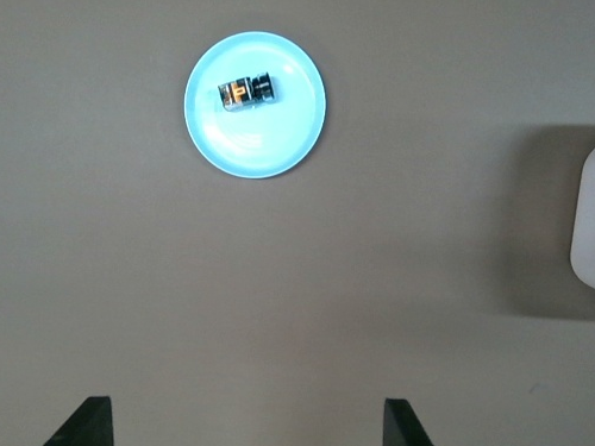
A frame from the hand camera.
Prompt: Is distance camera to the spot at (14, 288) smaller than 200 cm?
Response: yes

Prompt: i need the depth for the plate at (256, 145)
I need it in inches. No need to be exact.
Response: It's roughly 25 in from the lens.

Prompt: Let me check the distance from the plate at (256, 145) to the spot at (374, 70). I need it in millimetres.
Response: Just about 181 mm.

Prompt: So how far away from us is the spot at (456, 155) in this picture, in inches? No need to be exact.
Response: 25 in from the camera.

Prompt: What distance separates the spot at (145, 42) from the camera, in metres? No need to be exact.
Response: Roughly 0.62 m.

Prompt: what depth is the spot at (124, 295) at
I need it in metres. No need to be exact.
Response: Depth: 0.65 m.

